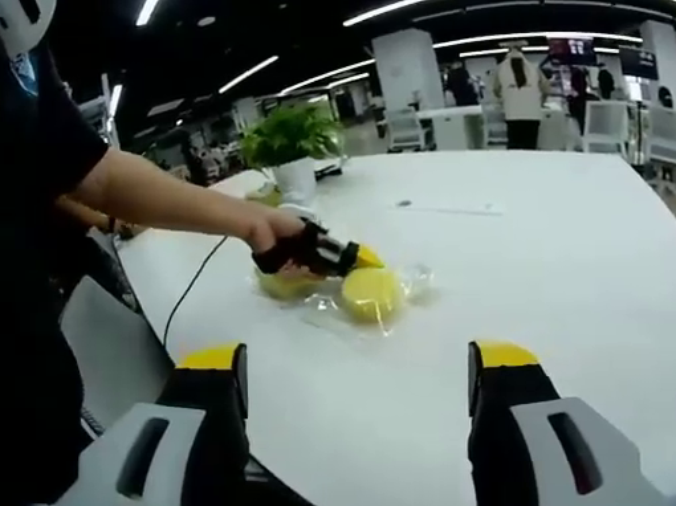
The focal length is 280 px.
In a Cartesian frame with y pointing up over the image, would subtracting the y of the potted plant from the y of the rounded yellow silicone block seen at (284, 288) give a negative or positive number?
negative

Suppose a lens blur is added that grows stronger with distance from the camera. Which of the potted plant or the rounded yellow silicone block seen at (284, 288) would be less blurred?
the rounded yellow silicone block

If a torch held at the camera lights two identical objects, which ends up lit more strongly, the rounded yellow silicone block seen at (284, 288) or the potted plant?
the rounded yellow silicone block

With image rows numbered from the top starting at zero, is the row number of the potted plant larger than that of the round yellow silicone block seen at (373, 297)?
no

